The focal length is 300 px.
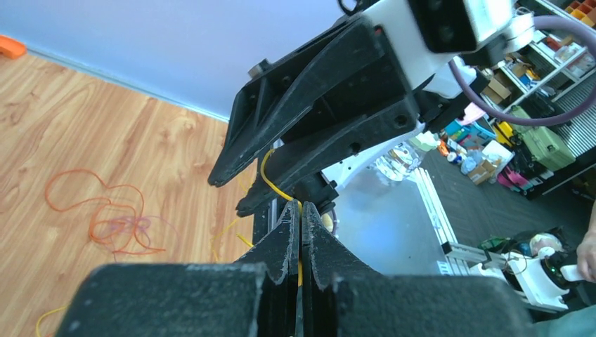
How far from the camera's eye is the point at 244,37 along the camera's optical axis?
0.671 meters

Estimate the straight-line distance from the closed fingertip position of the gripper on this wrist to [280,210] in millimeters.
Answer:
488

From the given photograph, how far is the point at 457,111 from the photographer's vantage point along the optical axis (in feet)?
1.648

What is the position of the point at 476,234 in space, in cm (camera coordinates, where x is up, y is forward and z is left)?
(-55.2, 262.0, -150.5)

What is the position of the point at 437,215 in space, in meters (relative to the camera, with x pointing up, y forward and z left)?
(-0.137, 0.927, -0.410)

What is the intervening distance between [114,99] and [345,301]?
72.2 cm

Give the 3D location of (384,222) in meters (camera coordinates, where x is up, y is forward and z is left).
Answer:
(-0.133, 0.784, -0.208)

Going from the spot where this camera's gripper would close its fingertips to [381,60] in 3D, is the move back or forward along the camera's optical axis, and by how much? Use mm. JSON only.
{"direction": "forward", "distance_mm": 25}

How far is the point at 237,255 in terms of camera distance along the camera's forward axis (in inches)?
21.24

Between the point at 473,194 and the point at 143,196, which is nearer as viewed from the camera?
the point at 143,196

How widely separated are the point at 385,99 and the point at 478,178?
141.06 inches

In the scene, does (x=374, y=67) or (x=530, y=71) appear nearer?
(x=374, y=67)

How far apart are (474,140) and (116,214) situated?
157.27 inches

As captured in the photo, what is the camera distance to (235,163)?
164mm

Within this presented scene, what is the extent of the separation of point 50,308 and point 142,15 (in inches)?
21.80

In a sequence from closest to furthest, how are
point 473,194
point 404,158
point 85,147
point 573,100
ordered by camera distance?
point 85,147 → point 404,158 → point 473,194 → point 573,100

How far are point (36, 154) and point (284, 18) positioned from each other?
1.689ft

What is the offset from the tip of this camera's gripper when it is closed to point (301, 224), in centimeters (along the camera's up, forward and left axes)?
(-0.2, -3.9, -0.1)

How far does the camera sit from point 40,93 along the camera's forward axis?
545 mm

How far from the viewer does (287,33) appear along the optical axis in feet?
2.194

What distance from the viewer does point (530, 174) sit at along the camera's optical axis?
359.4cm

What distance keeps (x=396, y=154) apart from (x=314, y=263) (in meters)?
0.858

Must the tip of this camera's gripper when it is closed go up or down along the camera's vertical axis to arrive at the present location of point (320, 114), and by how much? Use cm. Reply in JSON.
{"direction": "up", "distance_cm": 5.5}

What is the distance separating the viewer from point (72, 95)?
0.575 meters

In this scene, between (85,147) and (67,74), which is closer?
(85,147)

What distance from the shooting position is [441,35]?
16.3cm

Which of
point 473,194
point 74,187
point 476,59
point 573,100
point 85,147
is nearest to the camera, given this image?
point 476,59
